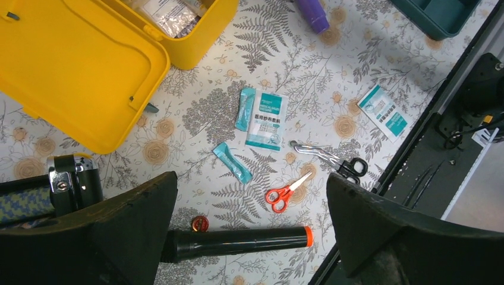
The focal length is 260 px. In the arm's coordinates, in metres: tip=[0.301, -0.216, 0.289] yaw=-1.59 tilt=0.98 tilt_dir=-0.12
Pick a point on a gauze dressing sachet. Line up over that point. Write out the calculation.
Gauze dressing sachet: at (267, 127)
Spot straight below the gripper: (225, 173)
Error right in the picture ≈ 0.069 m
Error up in the picture ≈ 0.078 m
Picture right, in the arm's axes = (cos(yaw), sin(yaw)) = (cos(-1.59), sin(-1.59)) = (-0.019, -1.000)
Picture up, in the arm's axes = (-sin(yaw), cos(yaw)) = (1.000, -0.019)
Move = error right × picture right + error up × picture up = 0.069 × (-0.019, -1.000) + 0.078 × (1.000, -0.019) = (0.077, -0.070) m
New position = tip + move = (0.301, -0.216) + (0.077, -0.070) = (0.378, -0.286) m
Length of the move = √(0.077² + (-0.070)²) = 0.104 m
Lined up already (within 0.02 m)? 0.104 ≥ 0.02, so no
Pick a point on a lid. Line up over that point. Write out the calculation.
Lid: at (84, 66)
Spot straight below the gripper: (225, 173)
Error right in the picture ≈ -0.185 m
Error up in the picture ≈ 0.133 m
Picture right, in the arm's axes = (cos(yaw), sin(yaw)) = (cos(-1.59), sin(-1.59)) = (-0.019, -1.000)
Picture up, in the arm's axes = (-sin(yaw), cos(yaw)) = (1.000, -0.019)
Move = error right × picture right + error up × picture up = -0.185 × (-0.019, -1.000) + 0.133 × (1.000, -0.019) = (0.137, 0.182) m
New position = tip + move = (0.301, -0.216) + (0.137, 0.182) = (0.438, -0.034) m
Length of the move = √(0.137² + 0.182²) = 0.228 m
Lined up already (within 0.02 m)? 0.228 ≥ 0.02, so no
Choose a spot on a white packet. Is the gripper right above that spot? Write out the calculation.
White packet: at (377, 104)
Spot straight below the gripper: (225, 173)
Error right in the picture ≈ 0.274 m
Error up in the picture ≈ 0.128 m
Picture right, in the arm's axes = (cos(yaw), sin(yaw)) = (cos(-1.59), sin(-1.59)) = (-0.019, -1.000)
Picture up, in the arm's axes = (-sin(yaw), cos(yaw)) = (1.000, -0.019)
Move = error right × picture right + error up × picture up = 0.274 × (-0.019, -1.000) + 0.128 × (1.000, -0.019) = (0.123, -0.276) m
New position = tip + move = (0.301, -0.216) + (0.123, -0.276) = (0.424, -0.492) m
Length of the move = √(0.123² + (-0.276)²) = 0.302 m
Lined up (within 0.02 m)? 0.302 ≥ 0.02, so no
